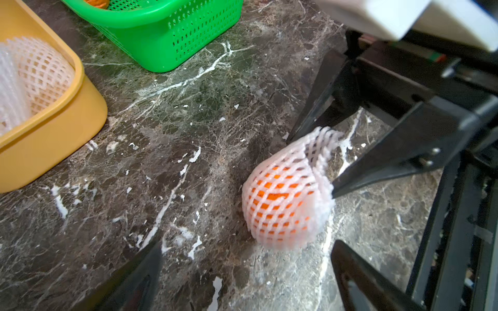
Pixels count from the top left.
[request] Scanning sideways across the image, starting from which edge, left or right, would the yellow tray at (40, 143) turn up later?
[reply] Right
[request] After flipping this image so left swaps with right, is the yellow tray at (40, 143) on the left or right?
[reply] Right
